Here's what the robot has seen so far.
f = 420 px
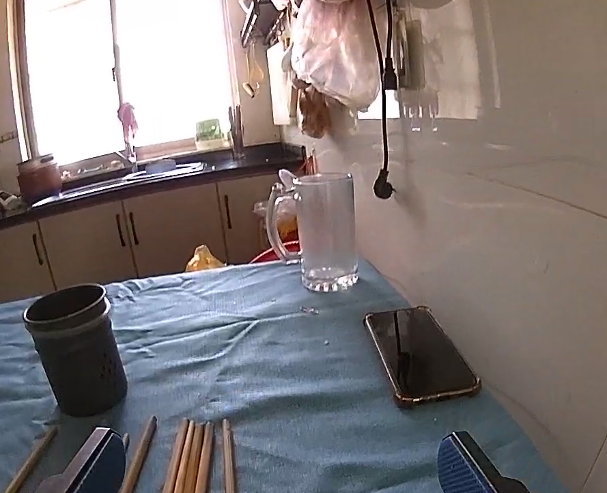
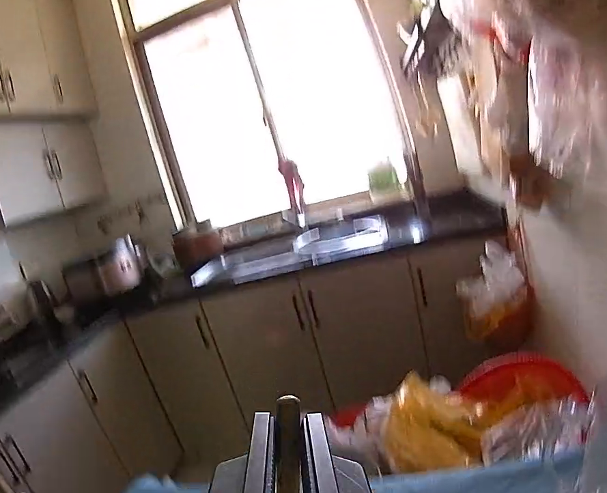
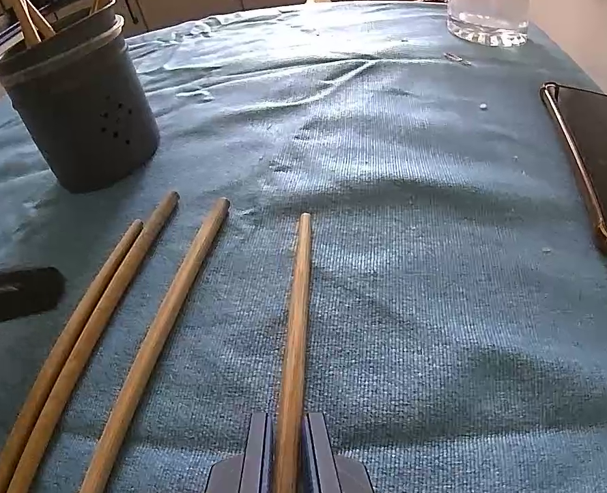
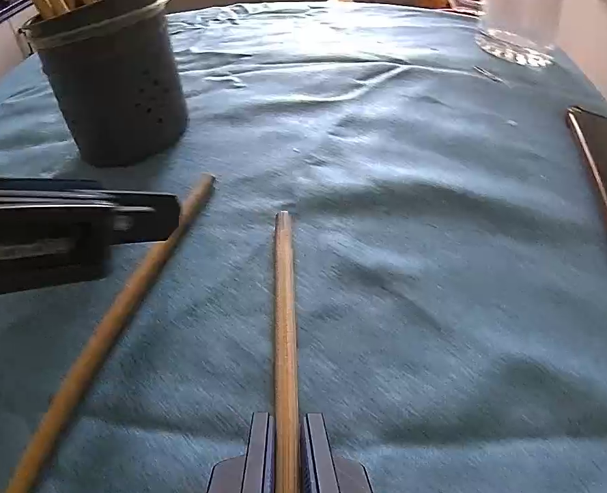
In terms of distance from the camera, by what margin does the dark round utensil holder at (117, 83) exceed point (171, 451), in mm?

78mm

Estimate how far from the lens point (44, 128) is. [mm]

290mm

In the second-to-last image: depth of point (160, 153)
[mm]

250mm

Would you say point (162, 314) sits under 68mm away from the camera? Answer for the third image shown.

no

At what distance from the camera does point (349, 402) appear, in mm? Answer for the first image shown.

332mm

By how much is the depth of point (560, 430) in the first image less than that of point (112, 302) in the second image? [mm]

1193mm

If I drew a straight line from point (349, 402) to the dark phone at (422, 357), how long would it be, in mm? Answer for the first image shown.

90mm

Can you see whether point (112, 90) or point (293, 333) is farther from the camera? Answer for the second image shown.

point (112, 90)

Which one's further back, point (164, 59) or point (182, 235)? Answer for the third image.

point (164, 59)

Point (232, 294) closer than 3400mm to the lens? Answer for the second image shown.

yes

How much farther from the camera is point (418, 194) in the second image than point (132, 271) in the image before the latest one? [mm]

1513mm

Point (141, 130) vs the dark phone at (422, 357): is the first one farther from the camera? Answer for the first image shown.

yes

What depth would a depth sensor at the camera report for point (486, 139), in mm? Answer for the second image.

907mm

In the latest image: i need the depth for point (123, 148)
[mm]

223mm

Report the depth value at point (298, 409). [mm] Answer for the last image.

125mm

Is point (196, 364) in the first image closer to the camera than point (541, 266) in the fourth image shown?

no

